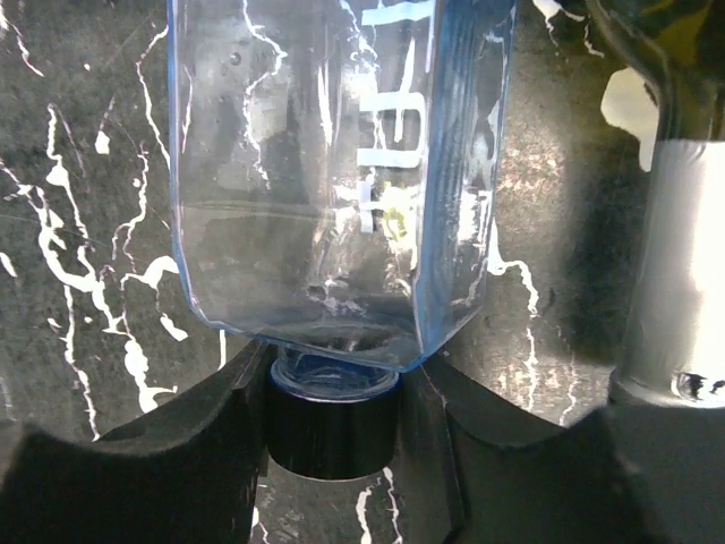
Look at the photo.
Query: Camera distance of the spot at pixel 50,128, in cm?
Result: 16.7
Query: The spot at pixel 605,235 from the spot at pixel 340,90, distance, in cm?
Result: 9.6
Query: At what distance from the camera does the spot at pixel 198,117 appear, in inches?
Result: 3.9
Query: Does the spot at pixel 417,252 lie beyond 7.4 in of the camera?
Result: No
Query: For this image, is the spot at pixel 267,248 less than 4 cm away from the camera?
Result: No
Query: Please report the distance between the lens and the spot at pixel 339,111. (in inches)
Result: 3.6
